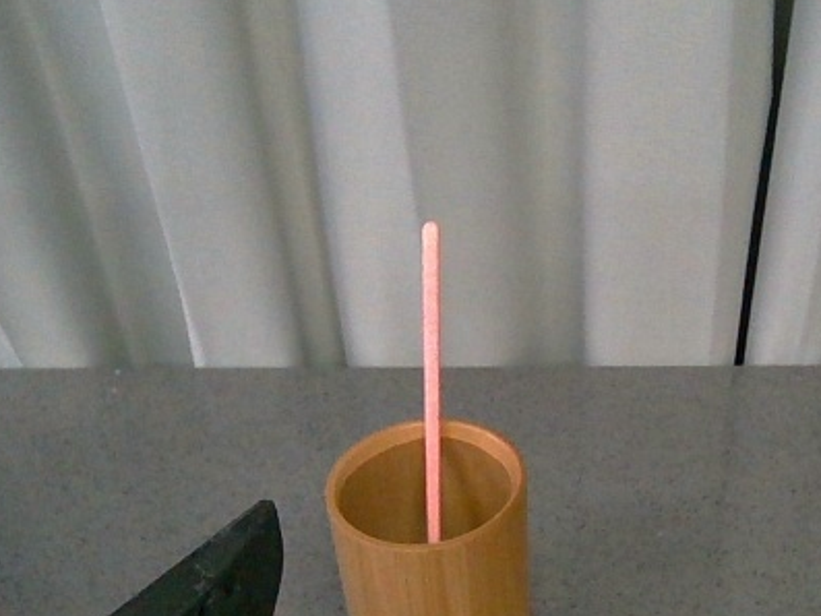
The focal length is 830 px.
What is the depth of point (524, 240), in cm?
63.0
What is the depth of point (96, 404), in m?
0.614
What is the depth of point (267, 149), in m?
0.591
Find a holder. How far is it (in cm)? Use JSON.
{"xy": [433, 590], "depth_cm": 31.0}
